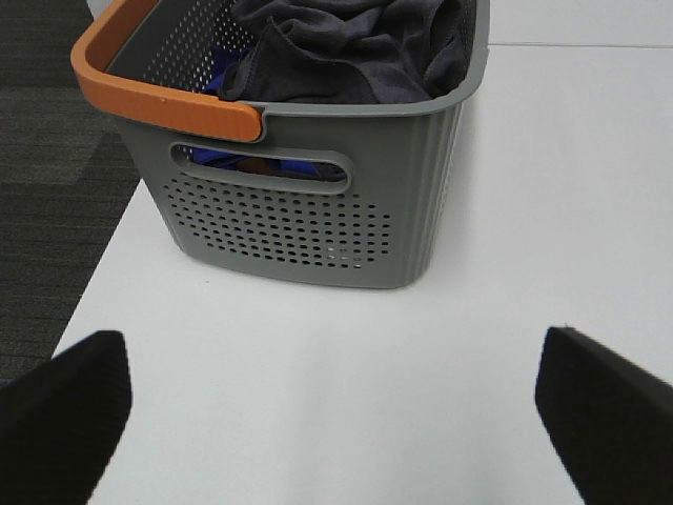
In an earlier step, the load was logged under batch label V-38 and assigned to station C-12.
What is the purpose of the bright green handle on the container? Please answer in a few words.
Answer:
The handle is orange, not green.
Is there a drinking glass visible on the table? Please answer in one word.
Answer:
No
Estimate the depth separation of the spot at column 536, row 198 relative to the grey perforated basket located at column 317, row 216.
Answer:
0.138 meters
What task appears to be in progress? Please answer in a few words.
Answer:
Handling a basket of cloth items
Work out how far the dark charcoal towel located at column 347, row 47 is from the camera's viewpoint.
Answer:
0.510 meters
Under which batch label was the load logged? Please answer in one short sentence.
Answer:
The load was logged under batch label V-38.
